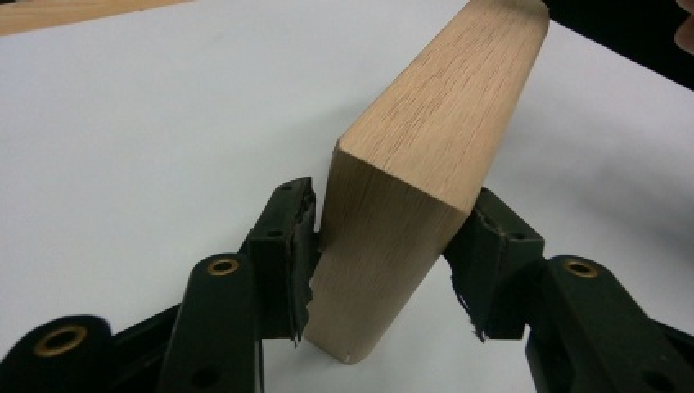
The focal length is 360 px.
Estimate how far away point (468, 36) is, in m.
0.115
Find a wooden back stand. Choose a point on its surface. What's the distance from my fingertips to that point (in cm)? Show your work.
Where the fingertips would meet: pixel (379, 217), depth ≈ 11.2 cm
Wooden back stand: pixel (414, 151), depth ≈ 7.6 cm
Forward = object depth - fingertip depth = 7.6 - 11.2 = -3.6 cm
Right of the fingertips ≈ 0.4 cm
Down from the fingertips ≈ -1.6 cm
Straight-line distance = sqrt(forward^2 + right^2 + down^2) = sqrt((-3.6)^2 + 0.4^2 + (-1.6)^2) = 4.0 cm
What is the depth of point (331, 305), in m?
0.112
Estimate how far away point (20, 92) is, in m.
0.230
